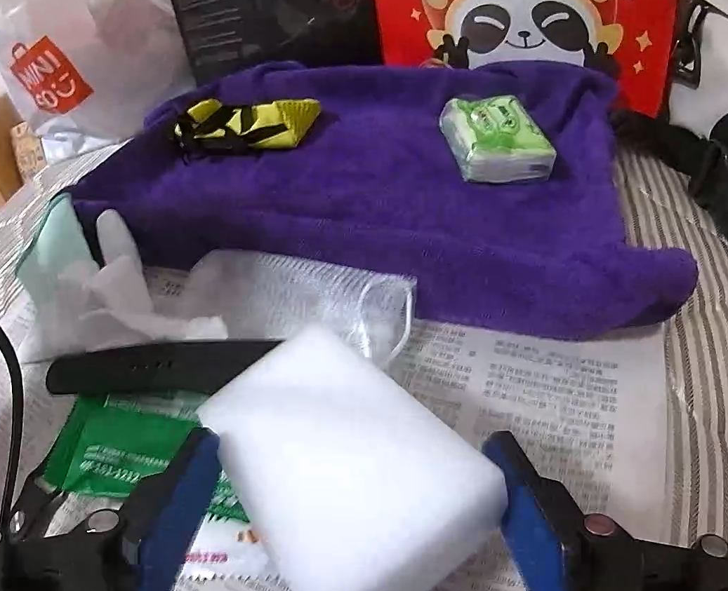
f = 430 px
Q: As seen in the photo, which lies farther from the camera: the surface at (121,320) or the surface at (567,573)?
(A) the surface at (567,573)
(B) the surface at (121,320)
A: B
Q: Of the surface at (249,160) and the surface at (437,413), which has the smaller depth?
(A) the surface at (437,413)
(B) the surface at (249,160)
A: A
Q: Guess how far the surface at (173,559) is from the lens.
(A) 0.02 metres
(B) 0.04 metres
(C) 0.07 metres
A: C
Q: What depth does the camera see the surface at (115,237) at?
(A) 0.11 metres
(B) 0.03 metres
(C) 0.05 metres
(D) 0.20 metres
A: D
